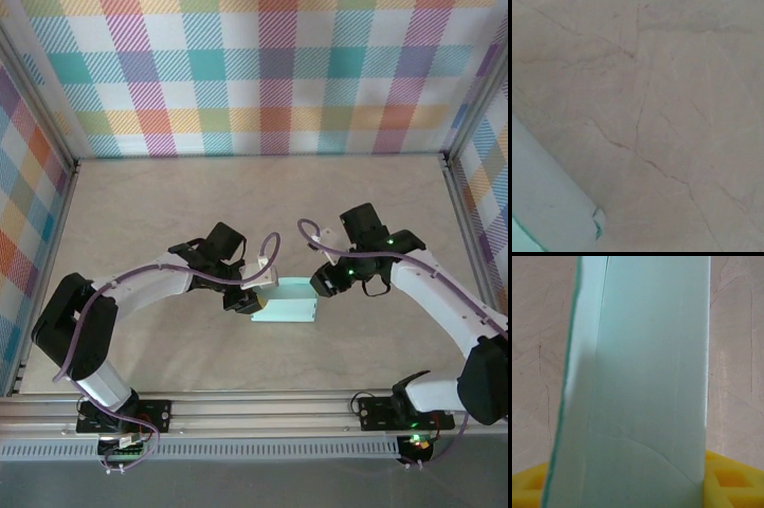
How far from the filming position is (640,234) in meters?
0.220

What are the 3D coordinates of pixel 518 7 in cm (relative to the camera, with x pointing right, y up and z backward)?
(-7.7, 7.7, -23.3)

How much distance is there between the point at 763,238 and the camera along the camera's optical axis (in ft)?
0.721

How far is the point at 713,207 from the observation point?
221 mm

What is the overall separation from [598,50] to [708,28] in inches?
2.60

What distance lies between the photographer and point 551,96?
0.228 meters

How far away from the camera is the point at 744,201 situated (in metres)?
0.222

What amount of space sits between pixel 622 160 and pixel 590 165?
0.020 m

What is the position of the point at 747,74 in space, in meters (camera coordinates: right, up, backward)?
(0.062, 0.029, -0.228)

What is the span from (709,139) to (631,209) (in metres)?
0.061

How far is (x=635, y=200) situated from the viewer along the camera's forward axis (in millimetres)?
222

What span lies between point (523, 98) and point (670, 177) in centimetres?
10.2

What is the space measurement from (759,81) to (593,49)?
0.098 metres

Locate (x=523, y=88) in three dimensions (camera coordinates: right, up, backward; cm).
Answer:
(-7.2, 2.4, -22.8)

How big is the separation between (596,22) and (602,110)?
5.5 centimetres

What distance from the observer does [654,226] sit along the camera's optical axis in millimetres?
221

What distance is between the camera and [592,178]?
0.732 ft

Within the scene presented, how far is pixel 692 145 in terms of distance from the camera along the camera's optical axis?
22.5 cm
